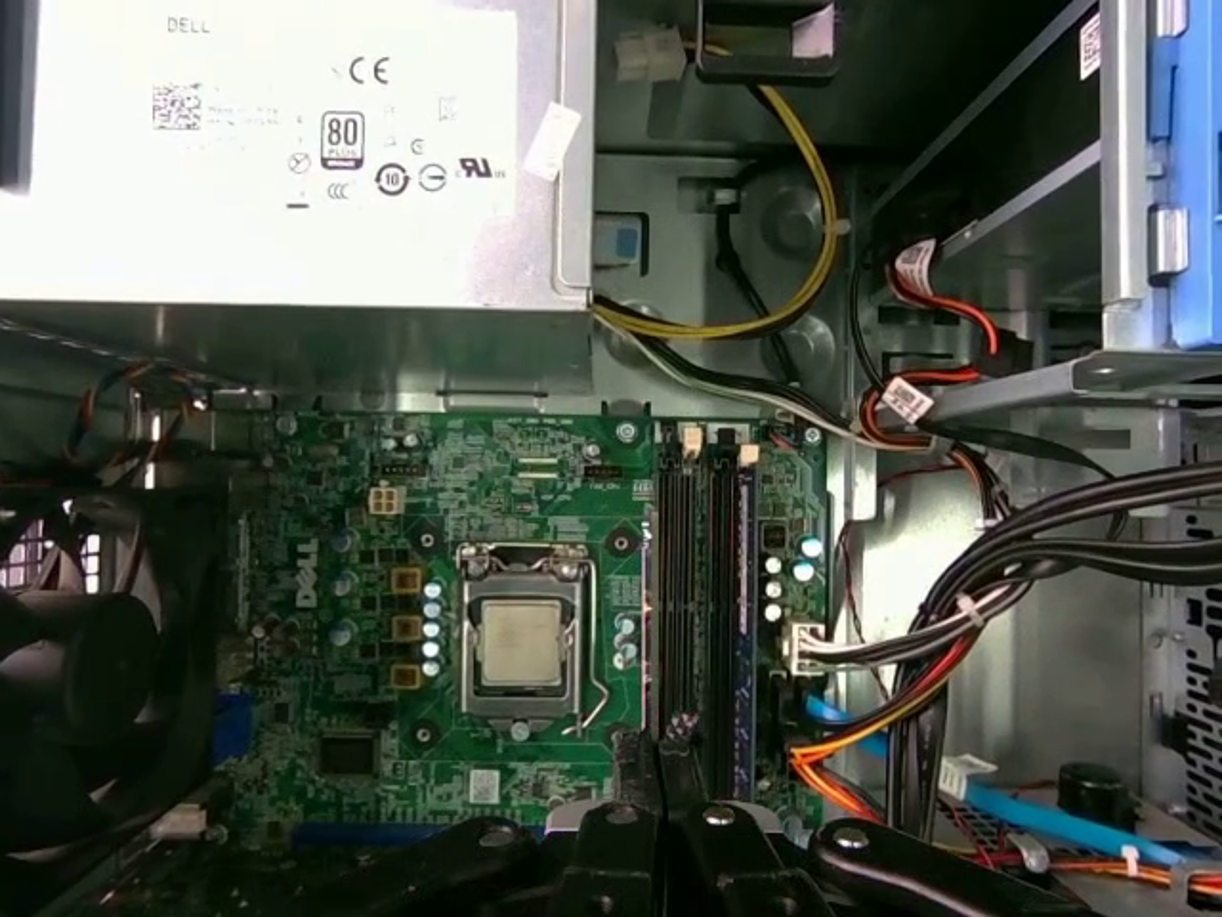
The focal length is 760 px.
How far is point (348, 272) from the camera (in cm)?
15.3
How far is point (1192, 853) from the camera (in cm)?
24.6
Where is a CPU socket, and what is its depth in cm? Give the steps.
Pixel: (527, 593)
Endpoints: (526, 545), (526, 719)
Size in pixels = 719 - 545 = 174 px
Physical size ≈ 6.6 cm
Depth = focal length * physical size / size in pixels = 760 * 6.6 / 174 = 28.8 cm
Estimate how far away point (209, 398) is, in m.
0.281
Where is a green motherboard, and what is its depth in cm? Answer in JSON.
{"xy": [455, 600], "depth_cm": 29.1}
